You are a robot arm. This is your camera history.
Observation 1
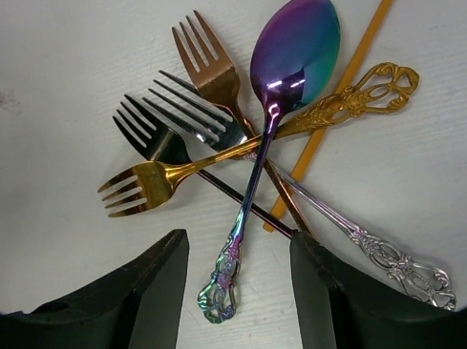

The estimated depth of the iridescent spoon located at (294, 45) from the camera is 190 millimetres.
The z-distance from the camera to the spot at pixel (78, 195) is 252 millimetres.
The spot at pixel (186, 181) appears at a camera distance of 232 millimetres.
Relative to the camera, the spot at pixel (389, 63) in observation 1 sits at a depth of 193 millimetres.
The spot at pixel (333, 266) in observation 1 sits 100 millimetres from the camera.
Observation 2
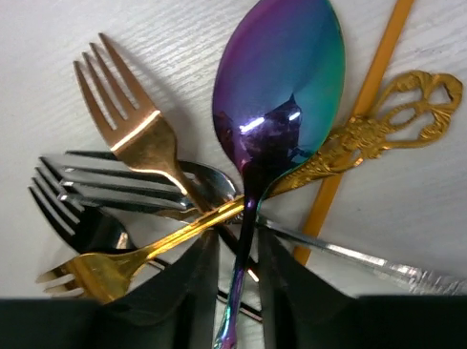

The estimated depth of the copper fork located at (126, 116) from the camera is 146 millimetres.
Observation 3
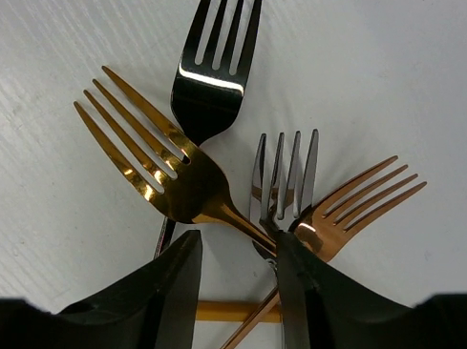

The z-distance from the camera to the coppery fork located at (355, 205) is 162 millimetres.
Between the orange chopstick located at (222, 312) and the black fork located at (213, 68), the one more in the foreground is the black fork.
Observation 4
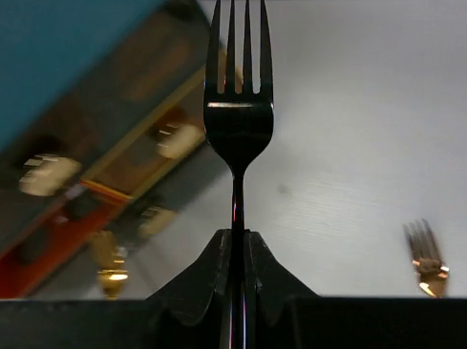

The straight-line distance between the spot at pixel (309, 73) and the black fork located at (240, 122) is 347 millimetres.
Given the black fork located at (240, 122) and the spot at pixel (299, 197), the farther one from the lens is the spot at pixel (299, 197).
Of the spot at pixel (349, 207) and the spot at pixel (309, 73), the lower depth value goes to the spot at pixel (349, 207).
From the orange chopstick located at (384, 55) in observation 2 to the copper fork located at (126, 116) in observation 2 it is 96 millimetres.
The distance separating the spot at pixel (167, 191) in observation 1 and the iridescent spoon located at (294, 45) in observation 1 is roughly 104 millimetres.
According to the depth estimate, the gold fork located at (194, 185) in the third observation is 135 millimetres from the camera.
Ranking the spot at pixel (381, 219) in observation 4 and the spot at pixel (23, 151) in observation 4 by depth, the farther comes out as the spot at pixel (381, 219) in observation 4.
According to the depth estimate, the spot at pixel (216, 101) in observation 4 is 130 millimetres from the camera.
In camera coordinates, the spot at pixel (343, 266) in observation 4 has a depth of 371 millimetres.
